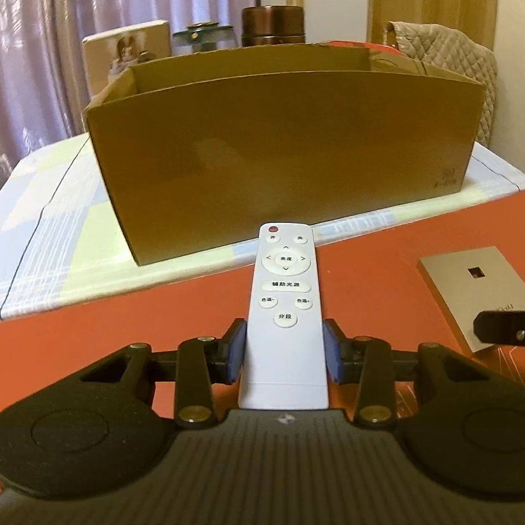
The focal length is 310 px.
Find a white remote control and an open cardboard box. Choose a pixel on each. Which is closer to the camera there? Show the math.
White remote control: pixel (286, 301), depth ≈ 16.1 cm
Open cardboard box: pixel (286, 152), depth ≈ 20.0 cm
Depths: 16.1 < 20.0
Closer: white remote control
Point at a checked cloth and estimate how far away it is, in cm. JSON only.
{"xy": [46, 235], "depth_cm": 25.1}
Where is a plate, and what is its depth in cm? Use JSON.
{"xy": [471, 293], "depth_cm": 18.8}
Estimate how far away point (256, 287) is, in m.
0.168
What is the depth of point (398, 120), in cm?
21.2
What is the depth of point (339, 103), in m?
0.187
